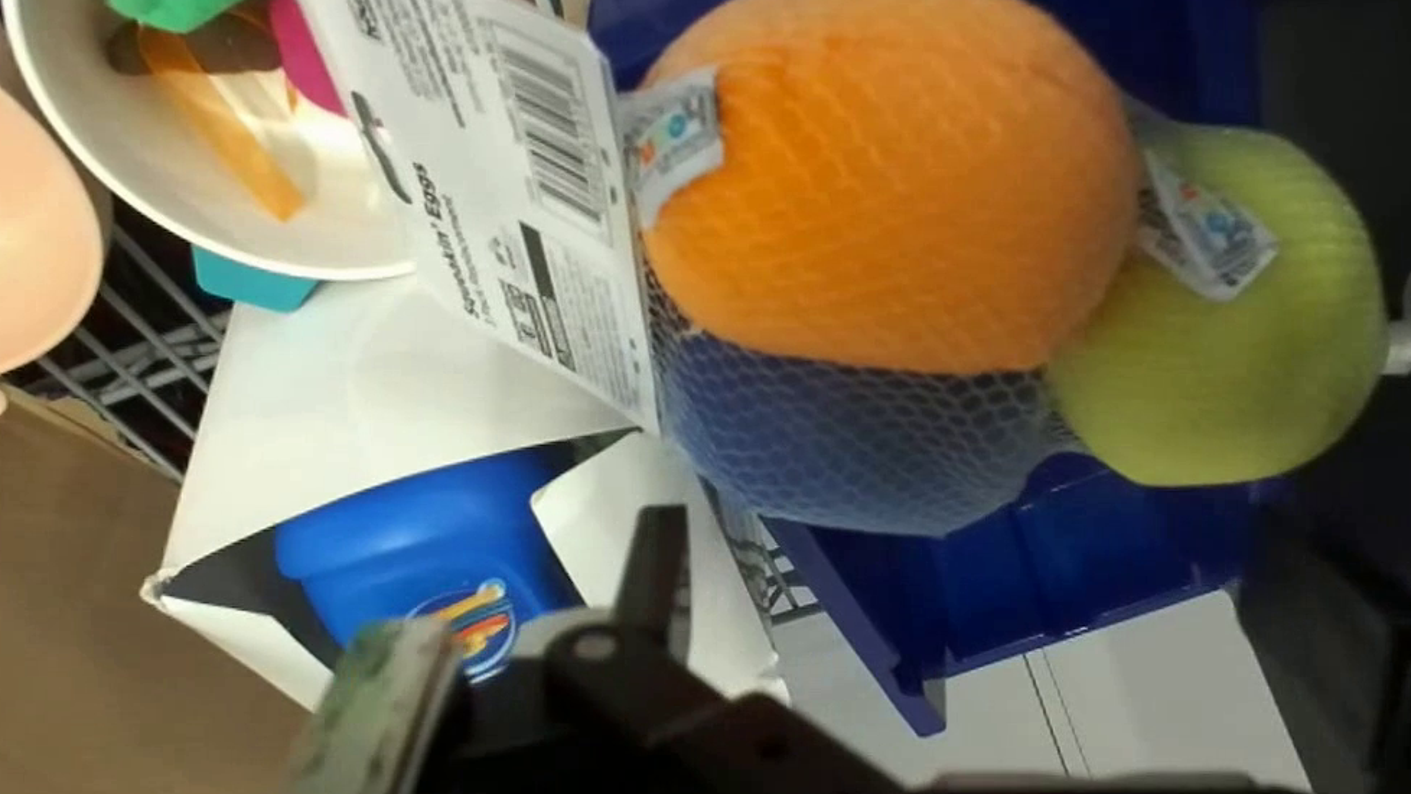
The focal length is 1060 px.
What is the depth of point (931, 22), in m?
0.15
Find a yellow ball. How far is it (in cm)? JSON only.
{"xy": [1212, 389], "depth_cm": 17.0}
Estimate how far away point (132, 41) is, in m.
0.28
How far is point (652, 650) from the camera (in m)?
0.12
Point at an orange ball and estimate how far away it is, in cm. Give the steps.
Location: (898, 237)
Edge pixels: (715, 170), (1138, 174)
Span in pixels = √((1138 − 715)² + (174 − 170)²) = 423 px
Actual span ≈ 6.3 cm
Distance from the camera = focal length × actual span / span in pixels = 1060 × 6.3 / 423 = 15.8 cm
